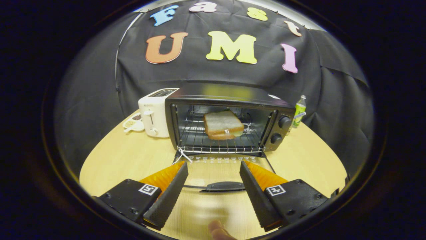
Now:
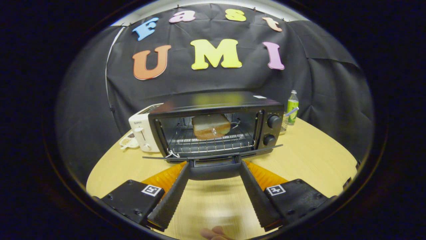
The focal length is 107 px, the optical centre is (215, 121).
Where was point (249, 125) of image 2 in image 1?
[260, 122]
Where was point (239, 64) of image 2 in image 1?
[254, 61]
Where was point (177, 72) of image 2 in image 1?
[190, 60]
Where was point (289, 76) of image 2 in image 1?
[300, 80]
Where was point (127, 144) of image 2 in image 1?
[131, 127]
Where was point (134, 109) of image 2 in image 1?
[141, 91]
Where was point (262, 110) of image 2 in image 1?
[277, 110]
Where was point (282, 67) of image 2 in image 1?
[295, 71]
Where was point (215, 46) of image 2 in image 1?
[233, 40]
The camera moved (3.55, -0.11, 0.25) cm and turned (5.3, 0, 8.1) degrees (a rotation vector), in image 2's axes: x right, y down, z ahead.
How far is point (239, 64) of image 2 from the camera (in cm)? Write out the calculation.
Match in image 1: (254, 61)
Lens distortion: too large to triangulate
Depth ~ 61.2 cm
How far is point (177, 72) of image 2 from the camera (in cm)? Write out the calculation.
Match in image 1: (190, 60)
Lens distortion: too large to triangulate
Depth ~ 58.6 cm
